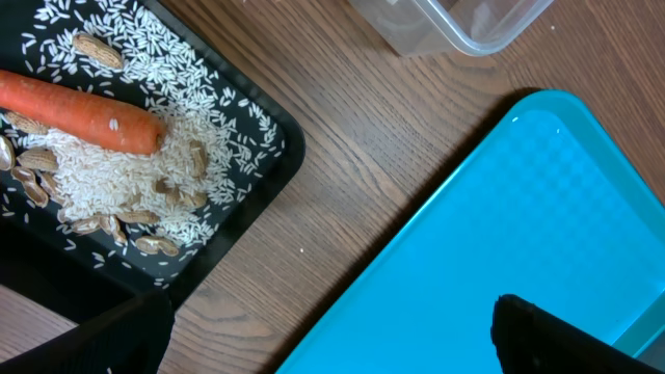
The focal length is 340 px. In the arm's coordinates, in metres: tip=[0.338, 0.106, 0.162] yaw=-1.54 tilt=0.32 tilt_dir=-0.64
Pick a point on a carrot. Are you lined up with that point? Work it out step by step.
Carrot: at (86, 114)
Going straight down, the gripper lands at: (288, 186)
Error right in the image ≈ -0.118 m
Error up in the image ≈ 0.053 m
Image right, in the arm's axes = (cos(yaw), sin(yaw)) = (cos(-1.54), sin(-1.54)) = (0.031, -1.000)
Image up, in the arm's axes = (-sin(yaw), cos(yaw)) = (1.000, 0.031)
Move = error right × image right + error up × image up = -0.118 × (0.031, -1.000) + 0.053 × (1.000, 0.031) = (0.049, 0.120) m
Goal = tip + move = (0.338, 0.106) + (0.049, 0.120) = (0.387, 0.226) m
Length of the move = √(0.049² + 0.120²) = 0.130 m
Lined up (within 0.02 m)? 0.130 ≥ 0.02, so no
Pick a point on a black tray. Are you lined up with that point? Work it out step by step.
Black tray: at (49, 273)
Going straight down, the gripper lands at: (288, 186)
Error right in the image ≈ -0.161 m
Error up in the image ≈ -0.050 m
Image right, in the arm's axes = (cos(yaw), sin(yaw)) = (cos(-1.54), sin(-1.54)) = (0.031, -1.000)
Image up, in the arm's axes = (-sin(yaw), cos(yaw)) = (1.000, 0.031)
Move = error right × image right + error up × image up = -0.161 × (0.031, -1.000) + (-0.050) × (1.000, 0.031) = (-0.055, 0.159) m
Goal = tip + move = (0.338, 0.106) + (-0.055, 0.159) = (0.283, 0.265) m
Length of the move = √((-0.055)² + 0.159²) = 0.168 m
Lined up (within 0.02 m)? 0.168 ≥ 0.02, so no
